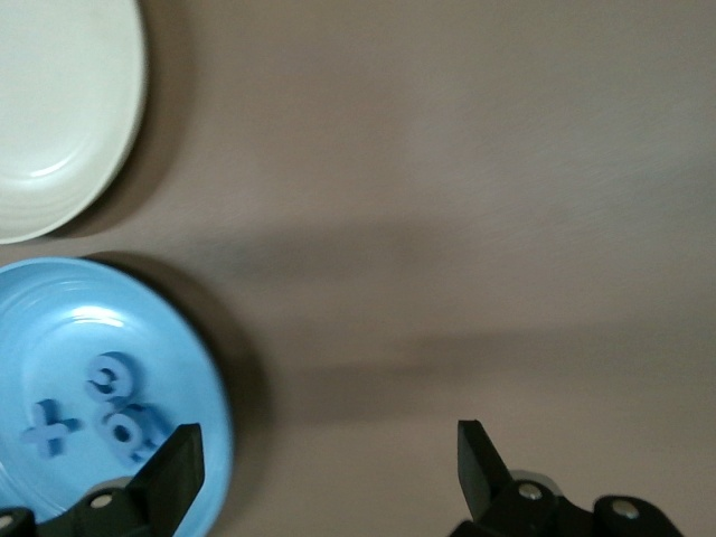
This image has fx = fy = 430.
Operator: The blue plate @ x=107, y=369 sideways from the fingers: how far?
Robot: left by 13.9 cm
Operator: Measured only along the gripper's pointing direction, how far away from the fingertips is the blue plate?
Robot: 9.4 cm
